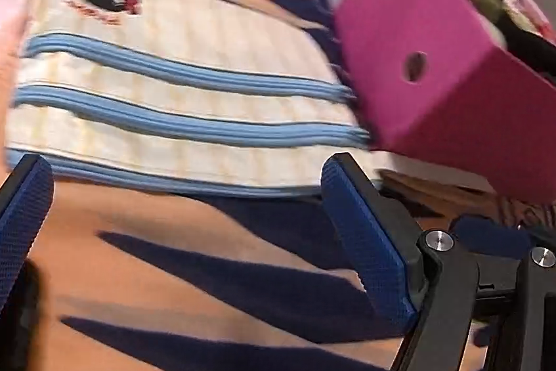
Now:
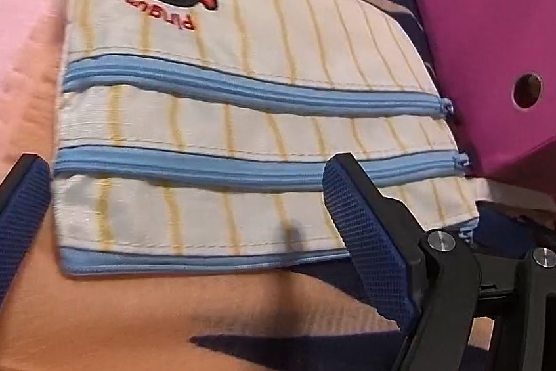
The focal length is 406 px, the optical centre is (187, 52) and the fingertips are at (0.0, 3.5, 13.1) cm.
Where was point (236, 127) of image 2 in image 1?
[143, 89]
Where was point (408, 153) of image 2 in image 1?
[298, 123]
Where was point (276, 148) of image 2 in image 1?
[175, 106]
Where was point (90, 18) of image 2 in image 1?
[44, 16]
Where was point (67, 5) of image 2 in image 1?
[30, 8]
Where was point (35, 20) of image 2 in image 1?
[7, 19]
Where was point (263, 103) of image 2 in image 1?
[167, 75]
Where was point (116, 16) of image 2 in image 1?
[61, 13]
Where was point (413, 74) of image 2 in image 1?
[310, 67]
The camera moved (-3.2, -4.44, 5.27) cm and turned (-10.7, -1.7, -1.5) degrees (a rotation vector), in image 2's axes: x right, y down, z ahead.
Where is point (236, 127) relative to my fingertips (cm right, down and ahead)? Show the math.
Match in image 1: (143, 89)
Lens distortion: small
Without the rotation = (143, 89) rotated by (10.7, 1.7, 1.5) degrees = (155, 12)
Disparity in y = 12 - 127 = -115 px
Pixels from centre = 12 - 52 = -40 px
Depth = (focal length * move down - pixels from centre * move ahead) / disparity = (406 * (-4.44) - (-40) * 5.27) / (-115) = (-1802.64 - (-210.8)) / (-115) = -1591.84 / (-115) = 13.8 cm
Right of the camera = (x - centre x) * depth / focal length = (236 - 187) * 13.8 / 406 = 1.7 cm
Down from the camera = (y - centre y) * depth / focal length = (127 - 52) * 13.8 / 406 = 2.5 cm
From the fingertips = (right, down, depth) - fingertips = (1.7, 2.5, 13.8) - (0.0, 3.5, 13.1) = (1.7, -1.0, 0.7) cm
Is that point where the fingertips would close? maybe
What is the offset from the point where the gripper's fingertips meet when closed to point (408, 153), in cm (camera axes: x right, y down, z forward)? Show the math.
Match in image 1: (298, 123)
Lens distortion: too large to triangulate
Depth by eye ≈ 15.4 cm
Right of the camera ≈ 9.6 cm
Down from the camera ≈ 4.4 cm
From the fingertips = (right, down, depth) - fingertips = (9.6, 4.4, 15.4) - (0.0, 3.5, 13.1) = (9.6, 0.9, 2.3) cm
Is that point where the fingertips would close? no
